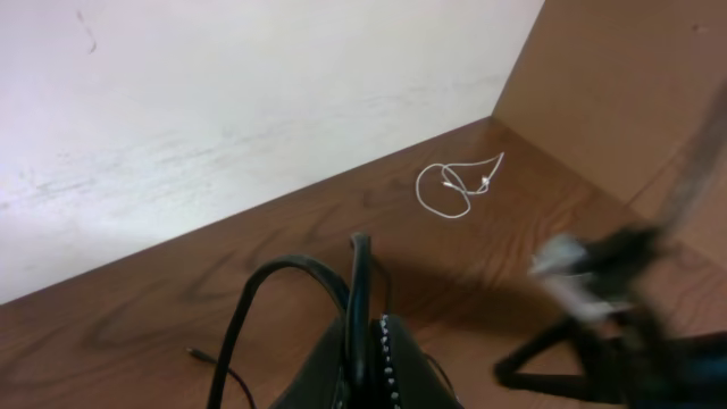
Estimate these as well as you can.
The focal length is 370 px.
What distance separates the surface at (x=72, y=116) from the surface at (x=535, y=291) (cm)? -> 67.9 centimeters
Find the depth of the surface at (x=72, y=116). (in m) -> 0.367 meters
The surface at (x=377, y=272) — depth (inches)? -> 23.2 inches
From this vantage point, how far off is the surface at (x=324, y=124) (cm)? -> 62.1 centimeters
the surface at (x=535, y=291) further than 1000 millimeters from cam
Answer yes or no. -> no
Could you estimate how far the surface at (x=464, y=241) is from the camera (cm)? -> 67.6 centimeters
